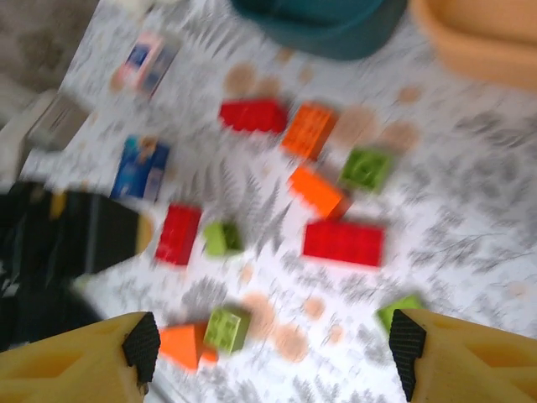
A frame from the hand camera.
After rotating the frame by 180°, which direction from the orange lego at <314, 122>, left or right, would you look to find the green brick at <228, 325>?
right
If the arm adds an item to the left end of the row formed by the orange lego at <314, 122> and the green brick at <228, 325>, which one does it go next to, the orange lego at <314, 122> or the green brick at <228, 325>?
the green brick
